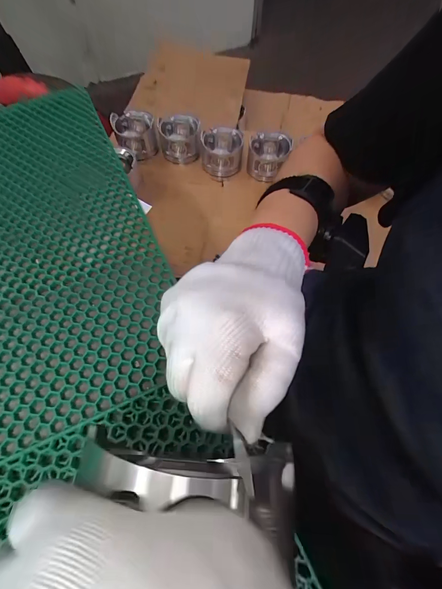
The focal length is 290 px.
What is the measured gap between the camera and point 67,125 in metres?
0.380

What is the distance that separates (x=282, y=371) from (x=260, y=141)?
2.594 ft

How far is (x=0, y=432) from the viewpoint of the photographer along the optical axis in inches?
8.57

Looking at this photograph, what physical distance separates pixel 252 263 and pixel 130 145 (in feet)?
2.455

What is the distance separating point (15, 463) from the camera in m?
0.207

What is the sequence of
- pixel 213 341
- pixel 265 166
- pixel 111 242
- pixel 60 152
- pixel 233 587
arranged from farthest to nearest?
1. pixel 265 166
2. pixel 60 152
3. pixel 111 242
4. pixel 213 341
5. pixel 233 587

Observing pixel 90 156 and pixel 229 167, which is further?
pixel 229 167

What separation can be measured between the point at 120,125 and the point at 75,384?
2.573 ft

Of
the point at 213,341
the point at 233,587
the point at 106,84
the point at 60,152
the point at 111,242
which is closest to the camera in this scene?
the point at 233,587

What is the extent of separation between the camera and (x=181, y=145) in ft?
2.514

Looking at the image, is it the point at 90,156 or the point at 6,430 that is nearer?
the point at 6,430

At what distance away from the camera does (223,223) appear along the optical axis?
2.676 ft

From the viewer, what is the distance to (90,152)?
0.367 meters

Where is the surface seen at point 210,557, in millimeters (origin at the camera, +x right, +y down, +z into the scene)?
(-3, 78, 84)

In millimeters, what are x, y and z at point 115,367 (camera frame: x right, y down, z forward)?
(-90, 62, 243)

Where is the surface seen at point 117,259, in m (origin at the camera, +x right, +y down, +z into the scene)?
(-0.106, -0.036, 0.295)

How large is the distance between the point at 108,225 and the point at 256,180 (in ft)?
1.937

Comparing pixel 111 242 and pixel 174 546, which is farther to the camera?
pixel 111 242

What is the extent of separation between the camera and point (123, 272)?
28.6 centimetres

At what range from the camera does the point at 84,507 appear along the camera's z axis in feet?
0.315

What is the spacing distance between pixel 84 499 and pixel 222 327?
0.268 feet

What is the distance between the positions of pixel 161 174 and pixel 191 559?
2.732 ft

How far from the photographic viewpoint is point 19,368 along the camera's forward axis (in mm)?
240
